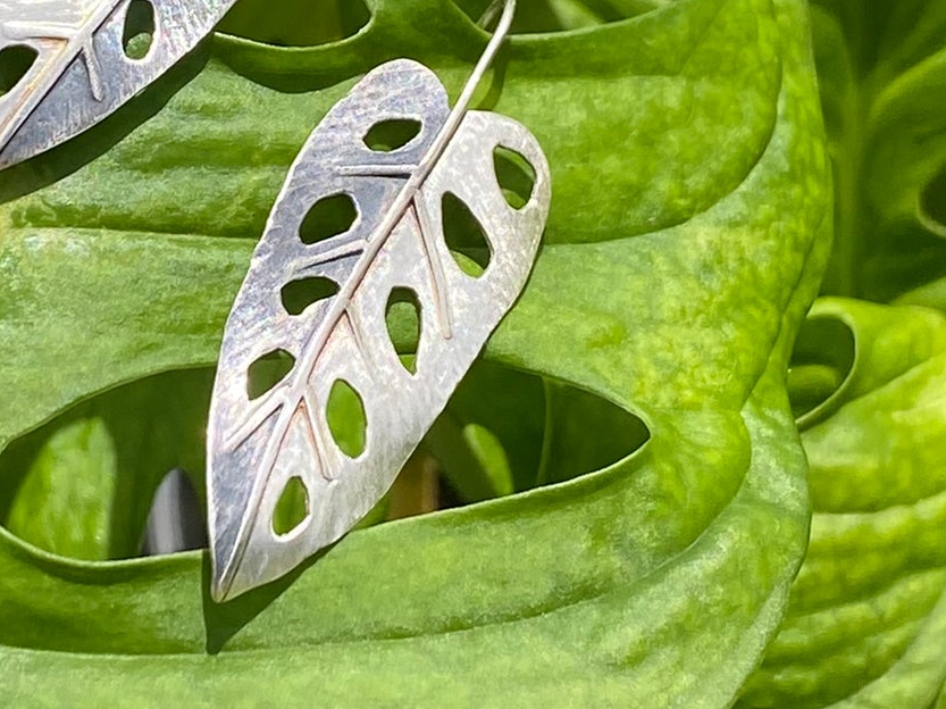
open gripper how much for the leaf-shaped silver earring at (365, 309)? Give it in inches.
0.7 in or so.
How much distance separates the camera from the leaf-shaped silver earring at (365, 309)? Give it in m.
Roughly 0.216 m from the viewpoint.
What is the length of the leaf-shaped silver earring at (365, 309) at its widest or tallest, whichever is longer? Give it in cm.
Roughly 4.8 cm at its longest.
